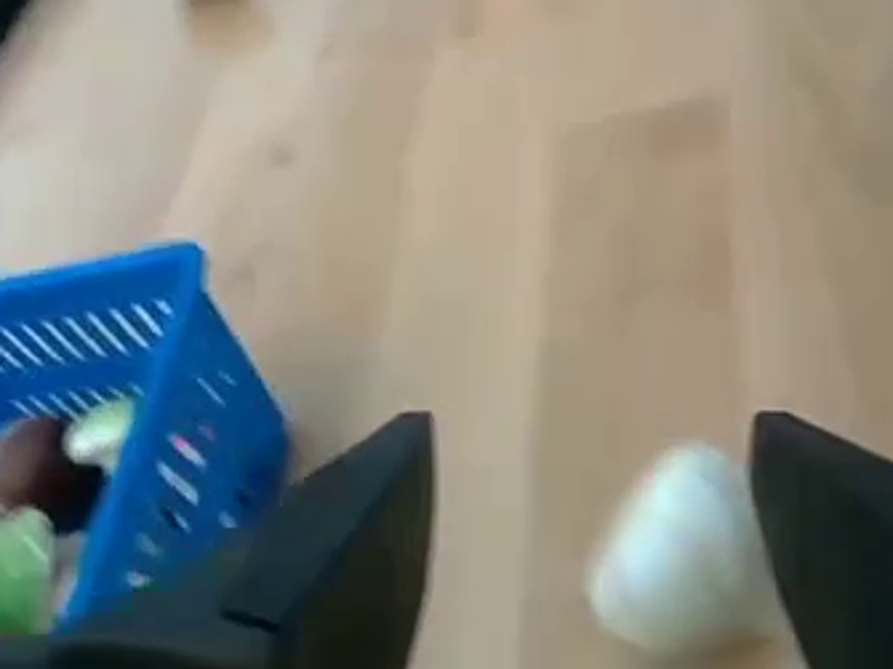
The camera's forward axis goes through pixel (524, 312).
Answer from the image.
Relative to the gripper's fingertips, what are the x, y and z of the whitish garlic bulb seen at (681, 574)? Camera axes x right, y down, z forward; units millimeters.

15, 23, 31

